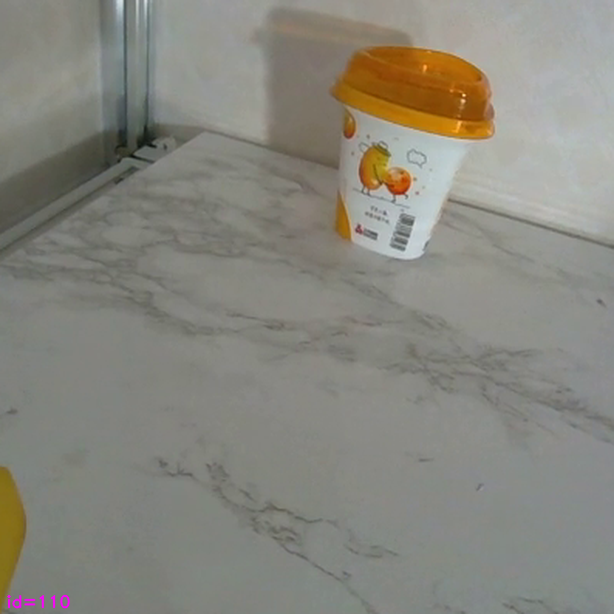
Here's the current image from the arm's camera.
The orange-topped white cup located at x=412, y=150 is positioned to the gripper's right.
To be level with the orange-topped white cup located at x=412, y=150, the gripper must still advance 0.28 metres.
